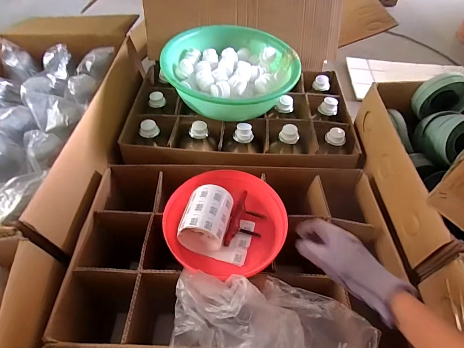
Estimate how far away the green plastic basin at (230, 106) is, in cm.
81.6
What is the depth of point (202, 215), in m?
0.526
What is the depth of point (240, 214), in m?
0.579
